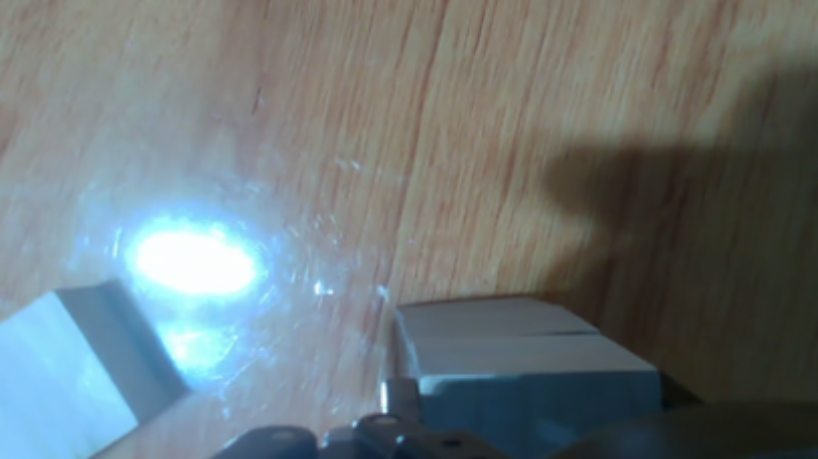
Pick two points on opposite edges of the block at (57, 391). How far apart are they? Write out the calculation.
Real size ≈ 4.9 cm
Edges: (10, 319), (97, 452)
Size in the image = √((97 − 10)² + (452 − 319)²) = 159 px
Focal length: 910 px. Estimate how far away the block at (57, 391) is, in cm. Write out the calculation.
Depth = focal length × real size / size in the image = 910 × 4.9 / 159 = 28.0 cm
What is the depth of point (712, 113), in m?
0.34
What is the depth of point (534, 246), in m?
0.34
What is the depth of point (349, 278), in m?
0.34
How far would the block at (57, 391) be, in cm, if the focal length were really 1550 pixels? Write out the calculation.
Depth = focal length × real size / size in the image = 1550 × 4.9 / 159 = 47.8 cm
